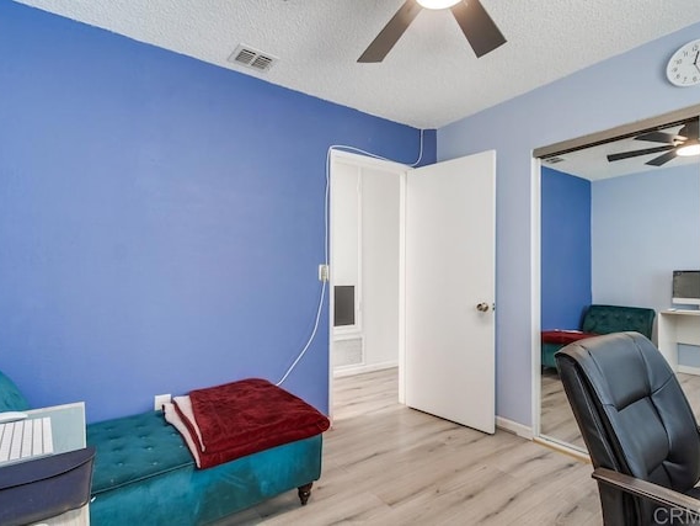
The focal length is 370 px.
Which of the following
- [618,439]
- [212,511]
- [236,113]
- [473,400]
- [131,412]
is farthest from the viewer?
[473,400]

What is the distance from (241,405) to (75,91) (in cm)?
196

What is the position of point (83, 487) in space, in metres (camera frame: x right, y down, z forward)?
(-0.60, 0.50, 0.80)

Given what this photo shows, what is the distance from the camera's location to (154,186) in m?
2.21

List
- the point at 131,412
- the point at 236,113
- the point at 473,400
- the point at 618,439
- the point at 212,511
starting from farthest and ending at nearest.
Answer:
1. the point at 473,400
2. the point at 236,113
3. the point at 131,412
4. the point at 212,511
5. the point at 618,439

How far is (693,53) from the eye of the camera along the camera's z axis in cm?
212

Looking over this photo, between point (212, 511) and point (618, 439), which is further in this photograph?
point (212, 511)

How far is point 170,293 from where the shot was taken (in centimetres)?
225

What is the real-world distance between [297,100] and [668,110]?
7.73 feet

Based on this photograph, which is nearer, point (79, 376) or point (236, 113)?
point (79, 376)

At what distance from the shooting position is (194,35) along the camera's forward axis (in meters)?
2.12

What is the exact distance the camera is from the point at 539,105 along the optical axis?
9.23ft

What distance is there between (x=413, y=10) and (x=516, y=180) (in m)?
1.78

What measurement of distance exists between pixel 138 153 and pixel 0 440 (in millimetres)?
1669

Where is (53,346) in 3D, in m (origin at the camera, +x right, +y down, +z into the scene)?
(-1.57, 0.44, 1.90)

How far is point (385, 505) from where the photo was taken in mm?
1967

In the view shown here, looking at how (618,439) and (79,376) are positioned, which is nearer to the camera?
(618,439)

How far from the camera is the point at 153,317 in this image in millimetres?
2191

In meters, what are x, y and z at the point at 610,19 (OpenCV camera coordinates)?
(1.40, -1.31, 2.05)

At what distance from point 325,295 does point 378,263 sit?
193cm

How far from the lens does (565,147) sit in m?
2.68

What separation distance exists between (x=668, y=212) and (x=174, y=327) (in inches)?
126

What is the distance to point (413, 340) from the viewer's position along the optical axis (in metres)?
3.45
